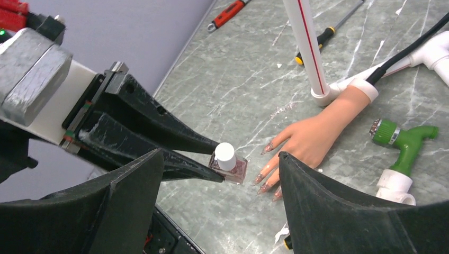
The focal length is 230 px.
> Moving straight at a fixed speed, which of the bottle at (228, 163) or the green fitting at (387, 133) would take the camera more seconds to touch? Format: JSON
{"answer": "the green fitting"}
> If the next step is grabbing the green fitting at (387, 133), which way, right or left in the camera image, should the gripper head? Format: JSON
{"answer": "right"}
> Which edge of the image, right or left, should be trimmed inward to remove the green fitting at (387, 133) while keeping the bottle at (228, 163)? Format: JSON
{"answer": "right"}
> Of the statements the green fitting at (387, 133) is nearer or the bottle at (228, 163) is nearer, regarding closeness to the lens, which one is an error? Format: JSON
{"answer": "the green fitting is nearer"}
